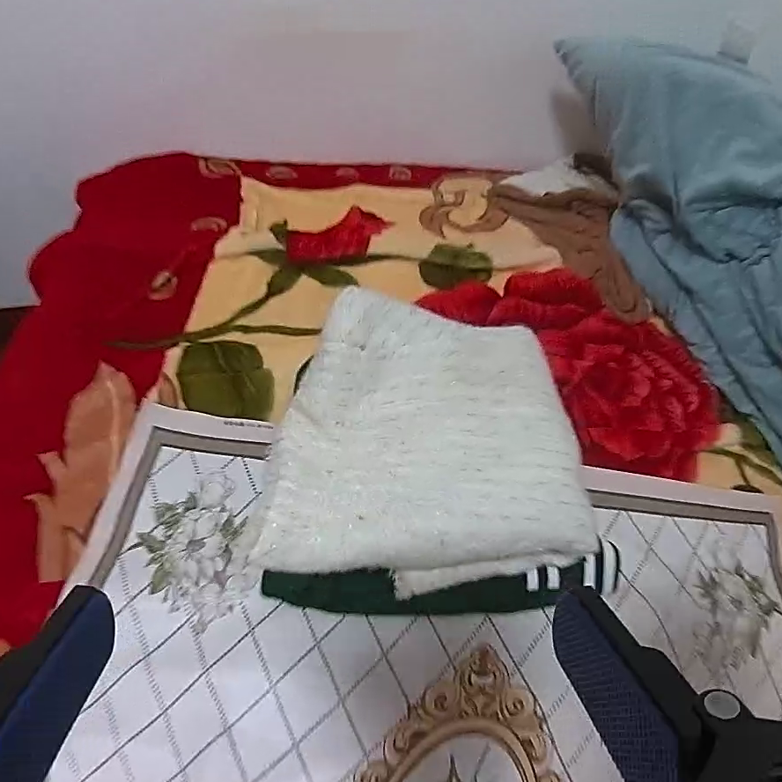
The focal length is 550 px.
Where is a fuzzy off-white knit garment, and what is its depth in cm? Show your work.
Position in the image: (425, 452)
Endpoints: (284, 421), (586, 494)
Span in pixels = √((586 − 284)² + (494 − 421)²) = 311 px
True span ≈ 24.5 cm
Distance = focal length × true span / span in pixels = 550 × 24.5 / 311 = 43.3 cm
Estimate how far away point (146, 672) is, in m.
0.390
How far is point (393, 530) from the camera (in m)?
0.374
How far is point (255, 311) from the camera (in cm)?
61.8
